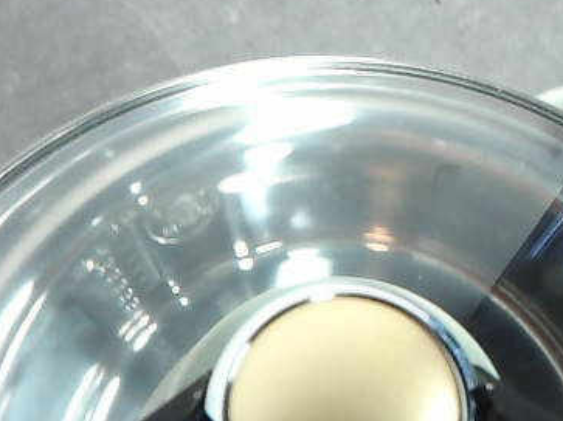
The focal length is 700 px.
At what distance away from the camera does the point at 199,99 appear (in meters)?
0.219

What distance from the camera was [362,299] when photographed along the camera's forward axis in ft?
0.365

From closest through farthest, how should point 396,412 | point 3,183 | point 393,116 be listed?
1. point 396,412
2. point 3,183
3. point 393,116

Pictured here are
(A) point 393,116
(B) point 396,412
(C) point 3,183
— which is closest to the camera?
(B) point 396,412

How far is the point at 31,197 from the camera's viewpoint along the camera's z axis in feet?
0.666

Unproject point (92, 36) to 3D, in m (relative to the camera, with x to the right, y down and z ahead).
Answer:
(-0.106, -0.098, 0.417)

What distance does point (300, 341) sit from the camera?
0.355 ft

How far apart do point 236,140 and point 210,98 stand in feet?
0.048

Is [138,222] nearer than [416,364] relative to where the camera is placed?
No

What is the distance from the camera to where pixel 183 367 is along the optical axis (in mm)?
144

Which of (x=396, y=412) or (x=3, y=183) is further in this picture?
(x=3, y=183)

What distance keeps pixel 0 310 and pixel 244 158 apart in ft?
0.268

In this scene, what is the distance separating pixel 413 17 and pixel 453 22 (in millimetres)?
24

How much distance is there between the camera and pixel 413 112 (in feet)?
0.728

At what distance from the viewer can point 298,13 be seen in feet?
1.381

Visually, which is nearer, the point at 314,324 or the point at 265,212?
the point at 314,324

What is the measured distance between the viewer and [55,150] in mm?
207

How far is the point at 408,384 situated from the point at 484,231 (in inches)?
5.21

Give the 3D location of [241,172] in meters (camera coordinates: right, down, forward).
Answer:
(-0.013, -0.012, 0.224)

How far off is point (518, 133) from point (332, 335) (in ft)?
0.439

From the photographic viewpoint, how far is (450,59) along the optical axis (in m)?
0.401

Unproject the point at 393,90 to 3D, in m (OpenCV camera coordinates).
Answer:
(0.035, -0.038, 0.223)
